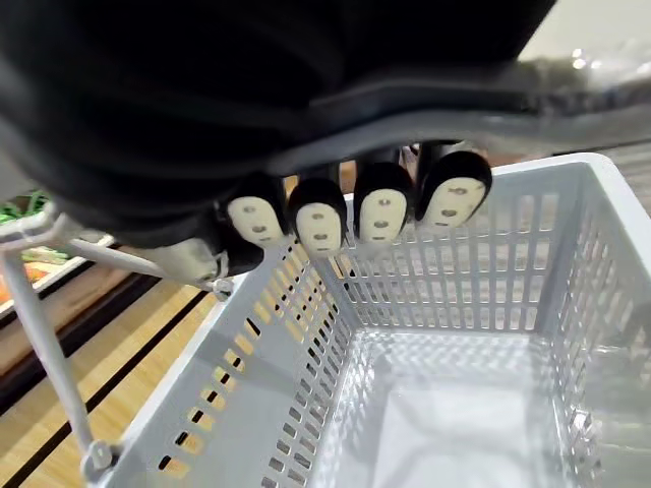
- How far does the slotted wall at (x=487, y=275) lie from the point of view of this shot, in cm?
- 28.2 centimeters
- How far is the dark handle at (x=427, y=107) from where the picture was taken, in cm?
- 5.8 centimeters
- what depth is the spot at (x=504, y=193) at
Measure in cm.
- 22.5 centimeters
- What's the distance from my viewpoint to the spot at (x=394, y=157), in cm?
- 7.1 centimeters
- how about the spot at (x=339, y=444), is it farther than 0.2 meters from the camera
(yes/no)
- yes
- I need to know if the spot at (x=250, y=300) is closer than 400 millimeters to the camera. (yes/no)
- yes
